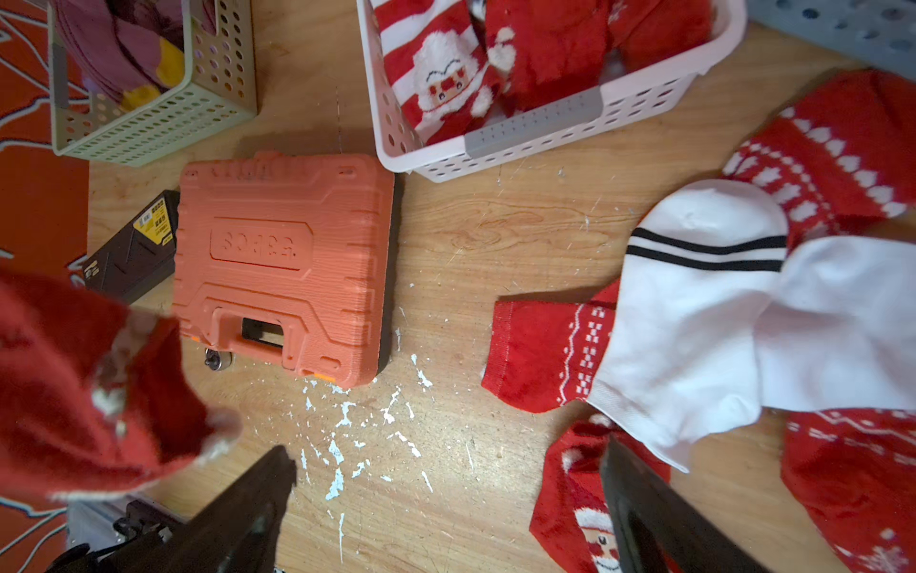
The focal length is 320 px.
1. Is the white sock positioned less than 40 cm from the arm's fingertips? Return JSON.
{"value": true}
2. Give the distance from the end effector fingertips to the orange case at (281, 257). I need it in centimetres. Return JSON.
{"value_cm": 26.8}
